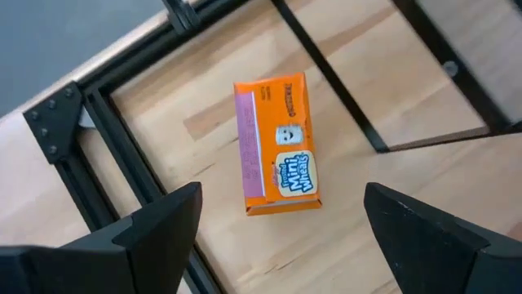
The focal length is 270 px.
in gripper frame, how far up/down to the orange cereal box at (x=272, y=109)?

Up: 0.028 metres.

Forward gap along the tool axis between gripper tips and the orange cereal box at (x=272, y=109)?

0.042 metres.

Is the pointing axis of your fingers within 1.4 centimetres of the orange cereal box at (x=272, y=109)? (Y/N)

N.

